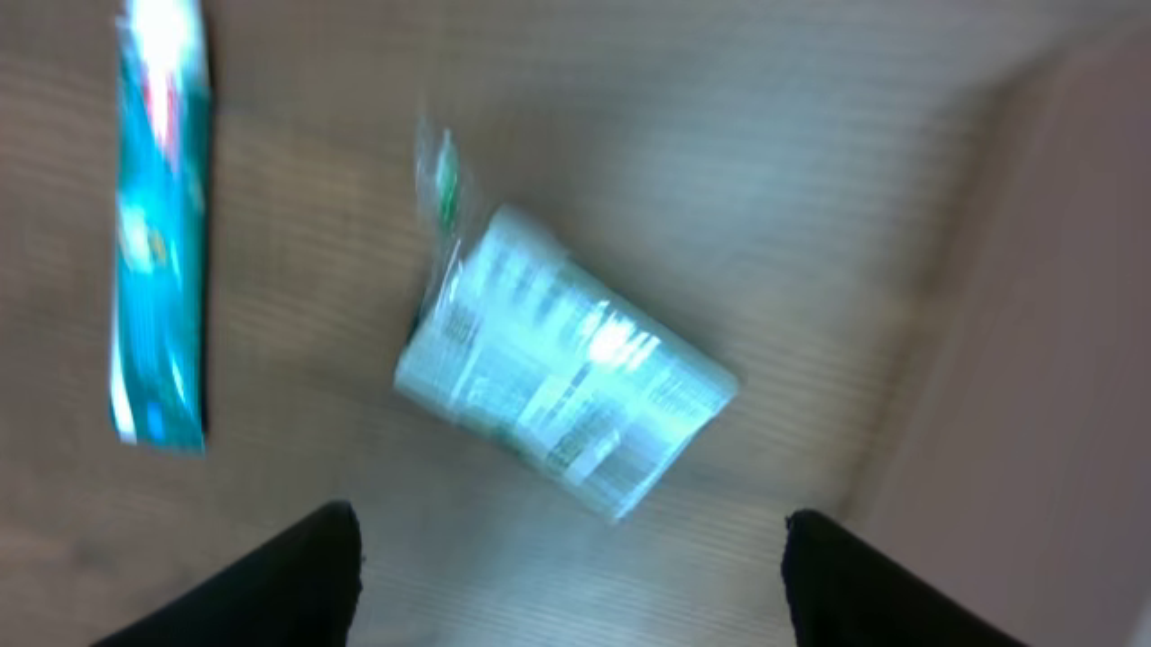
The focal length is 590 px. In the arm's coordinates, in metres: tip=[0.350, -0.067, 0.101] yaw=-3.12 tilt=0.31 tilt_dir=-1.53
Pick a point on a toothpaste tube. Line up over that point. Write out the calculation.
Toothpaste tube: pixel (166, 96)
Where the gripper would land: (575, 401)
Gap right in the picture: about -0.119 m
Gap up in the picture: about 0.088 m
Picture right, in the arm's axes = (cos(yaw), sin(yaw)) = (cos(-3.12), sin(-3.12)) = (-1.000, -0.022)
Picture up, in the arm's axes = (-sin(yaw), cos(yaw)) = (0.022, -1.000)
Move = gap right * picture right + gap up * picture up = -0.119 * (-1.000, -0.022) + 0.088 * (0.022, -1.000) = (0.121, -0.085) m
Target = tip + move = (0.350, -0.067) + (0.121, -0.085) = (0.471, -0.152) m
Length of the move = sqrt(0.121^2 + (-0.085)^2) = 0.148 m
Already lined up (within 0.02 m)? 0.148 >= 0.02, so no
